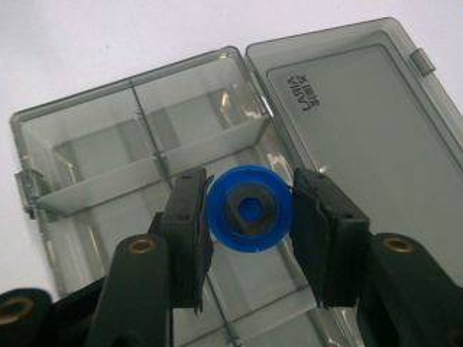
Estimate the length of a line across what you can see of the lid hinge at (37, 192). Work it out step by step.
True size ≈ 1.5 cm
Edge pixels: (20, 197), (48, 189)
Size in the image = √((48 − 20)² + (197 − 189)²) = 29 px
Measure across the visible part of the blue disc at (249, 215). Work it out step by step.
True size ≈ 2.4 cm
Edge pixels: (249, 165), (249, 252)
Size in the image = 252 − 165 = 87 px
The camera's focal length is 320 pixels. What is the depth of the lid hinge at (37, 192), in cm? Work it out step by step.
Distance = focal length × true size ÷ size in the image = 320 × 1.5 ÷ 29 = 16.6 cm
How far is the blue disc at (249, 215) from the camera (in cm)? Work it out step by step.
Distance = focal length × true size ÷ size in the image = 320 × 2.4 ÷ 87 = 8.8 cm
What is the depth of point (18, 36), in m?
0.221
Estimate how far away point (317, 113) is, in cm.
20.8
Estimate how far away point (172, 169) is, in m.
0.189
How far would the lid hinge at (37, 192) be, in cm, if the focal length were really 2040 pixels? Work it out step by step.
Distance = focal length × true size ÷ size in the image = 2040 × 1.5 ÷ 29 = 105.5 cm
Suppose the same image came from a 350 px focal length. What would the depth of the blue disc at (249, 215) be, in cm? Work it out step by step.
Distance = focal length × true size ÷ size in the image = 350 × 2.4 ÷ 87 = 9.7 cm
